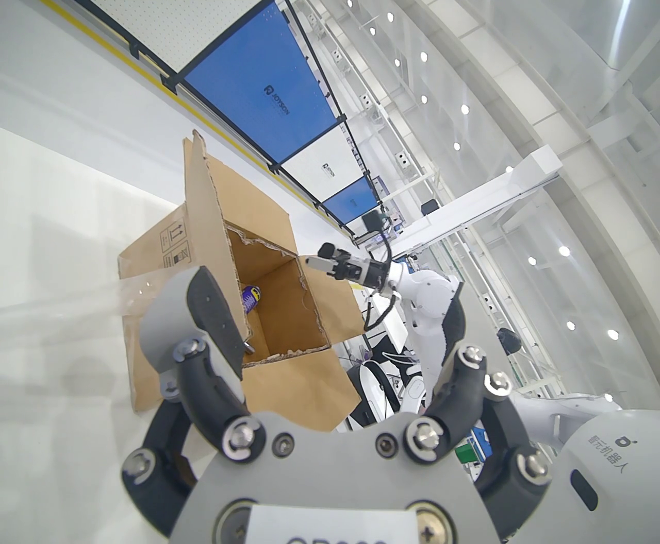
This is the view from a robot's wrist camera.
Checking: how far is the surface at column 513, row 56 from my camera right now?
4.45 meters.
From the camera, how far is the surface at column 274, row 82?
2.23 meters.
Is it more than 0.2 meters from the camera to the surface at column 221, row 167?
Yes.
